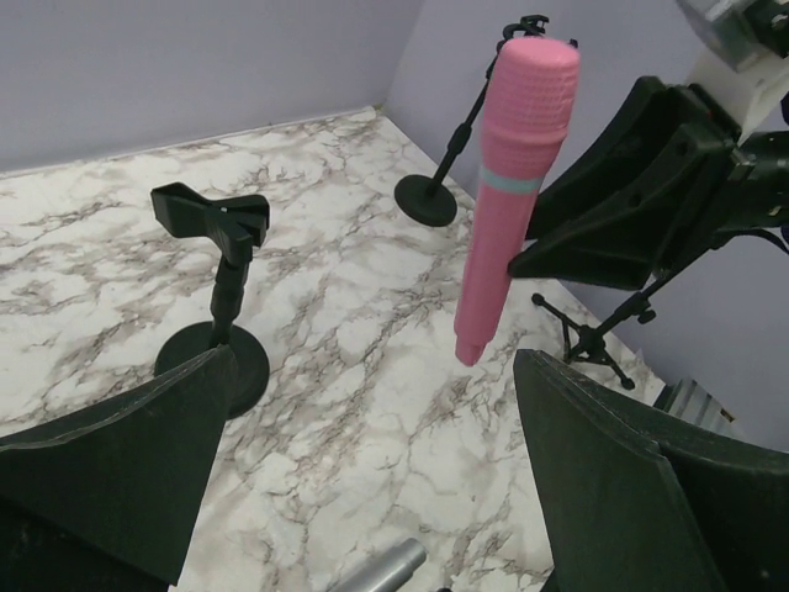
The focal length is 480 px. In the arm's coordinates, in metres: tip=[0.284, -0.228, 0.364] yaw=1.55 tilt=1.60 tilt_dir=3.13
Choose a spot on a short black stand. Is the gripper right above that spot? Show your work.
Short black stand: pixel (234, 222)
Spot straight below the gripper: (234, 589)
Gap right in the image ≈ -0.066 m
Gap up in the image ≈ 0.171 m
Image right, in the arm's axes = (cos(yaw), sin(yaw)) = (cos(1.55), sin(1.55)) = (0.021, 1.000)
Image up, in the arm's axes = (-sin(yaw), cos(yaw)) = (-1.000, 0.021)
Move = gap right * image right + gap up * image up = -0.066 * (0.021, 1.000) + 0.171 * (-1.000, 0.021) = (-0.172, -0.062) m
New position = tip + move = (0.284, -0.228) + (-0.172, -0.062) = (0.112, -0.290) m
Length of the move = sqrt((-0.172)^2 + (-0.062)^2) = 0.183 m
Lined up (within 0.02 m)? 0.183 >= 0.02, so no
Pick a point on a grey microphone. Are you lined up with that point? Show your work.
Grey microphone: pixel (390, 570)
Spot straight below the gripper: (234, 589)
Gap right in the image ≈ 0.125 m
Gap up in the image ≈ 0.018 m
Image right, in the arm's axes = (cos(yaw), sin(yaw)) = (cos(1.55), sin(1.55)) = (0.021, 1.000)
Image up, in the arm's axes = (-sin(yaw), cos(yaw)) = (-1.000, 0.021)
Move = gap right * image right + gap up * image up = 0.125 * (0.021, 1.000) + 0.018 * (-1.000, 0.021) = (-0.015, 0.125) m
New position = tip + move = (0.284, -0.228) + (-0.015, 0.125) = (0.269, -0.103) m
Length of the move = sqrt((-0.015)^2 + 0.125^2) = 0.126 m
Lined up (within 0.02 m)? 0.126 >= 0.02, so no
